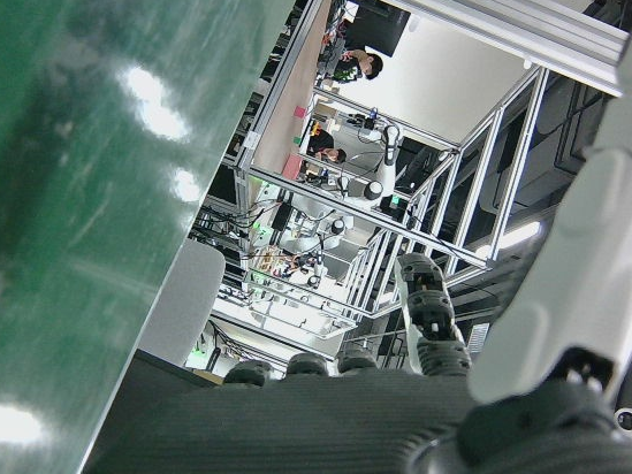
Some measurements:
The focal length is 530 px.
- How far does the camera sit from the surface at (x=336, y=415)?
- about 10.3 centimeters
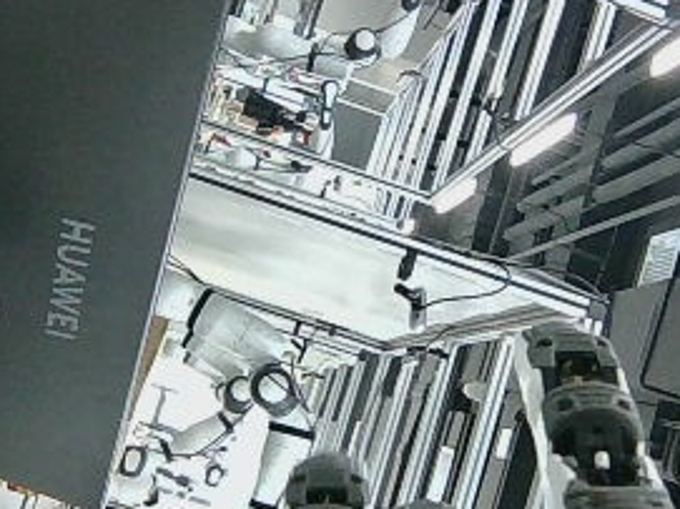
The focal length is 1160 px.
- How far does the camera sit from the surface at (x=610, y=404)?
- about 20.5 centimeters
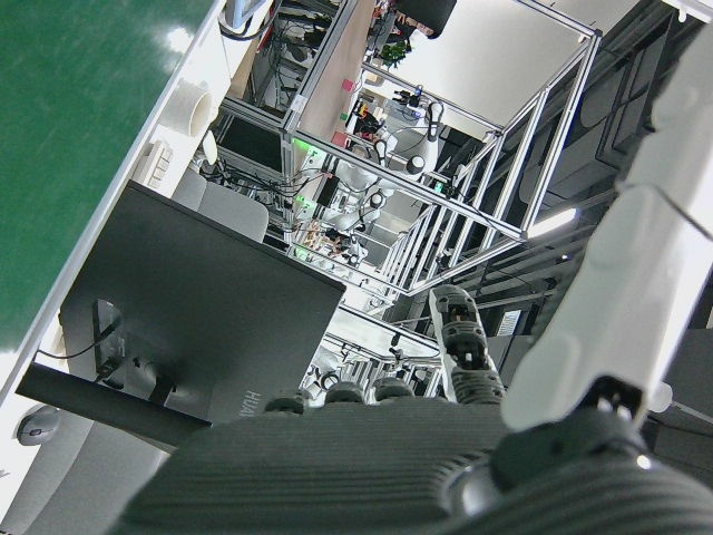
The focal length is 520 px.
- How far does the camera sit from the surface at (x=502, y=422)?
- about 11.0 centimeters
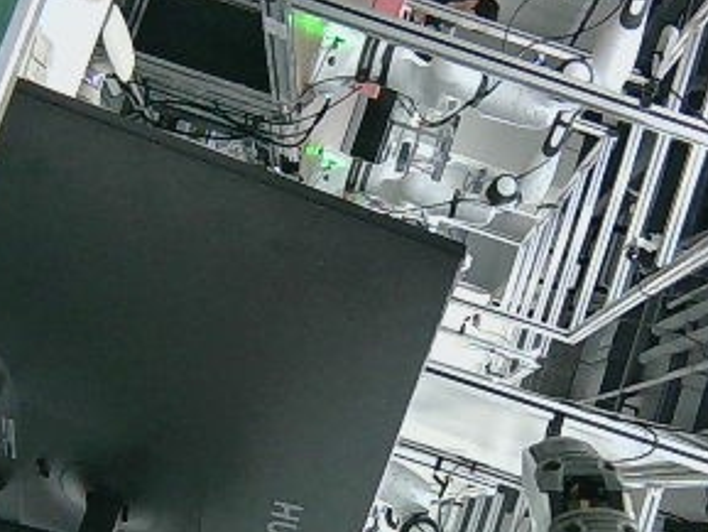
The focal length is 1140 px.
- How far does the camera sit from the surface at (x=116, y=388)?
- about 64.5 centimeters
